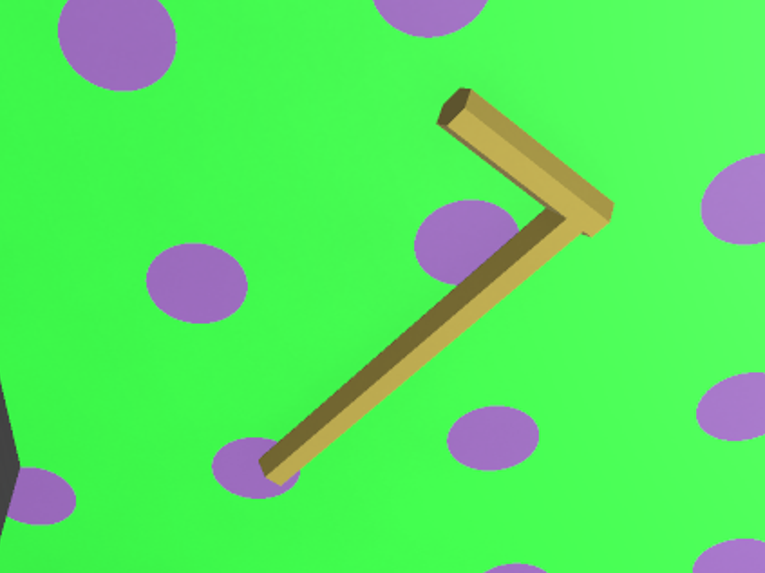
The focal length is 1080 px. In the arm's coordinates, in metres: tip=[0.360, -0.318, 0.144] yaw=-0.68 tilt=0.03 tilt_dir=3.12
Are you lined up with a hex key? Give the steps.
Hex key: at (471, 295)
Going straight down, the gripper lands at: (388, 99)
Gap right in the picture ≈ 0.012 m
Gap up in the picture ≈ -0.029 m
Picture right, in the arm's axes = (cos(yaw), sin(yaw)) = (cos(-0.68), sin(-0.68)) = (0.778, -0.629)
Picture up, in the arm's axes = (-sin(yaw), cos(yaw)) = (0.629, 0.778)
Move = gap right · picture right + gap up · picture up = 0.012 · (0.778, -0.629) + (-0.029) · (0.629, 0.778) = (-0.009, -0.030) m
Goal = tip + move = (0.360, -0.318) + (-0.009, -0.030) = (0.351, -0.348) m
Distance to move = √((-0.009)² + (-0.030)²) = 0.031 m
Lined up (within 0.02 m)? 0.031 ≥ 0.02, so no
